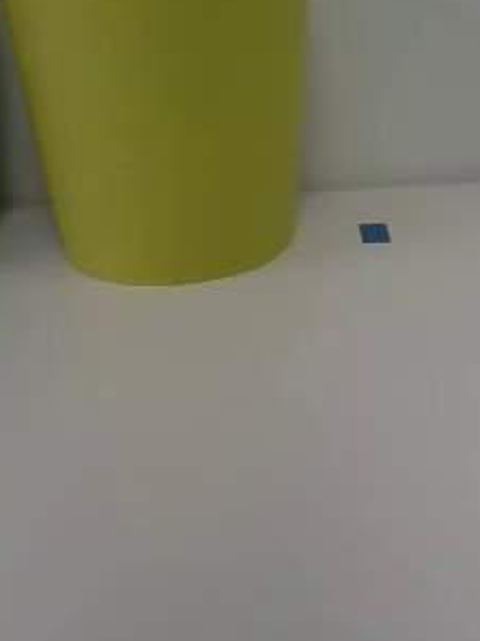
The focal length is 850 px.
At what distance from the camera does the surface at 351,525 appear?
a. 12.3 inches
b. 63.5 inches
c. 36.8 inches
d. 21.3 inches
a
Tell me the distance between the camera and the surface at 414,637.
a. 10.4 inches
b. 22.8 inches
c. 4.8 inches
a
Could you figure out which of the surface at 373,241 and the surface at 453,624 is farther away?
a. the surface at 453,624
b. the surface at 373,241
b
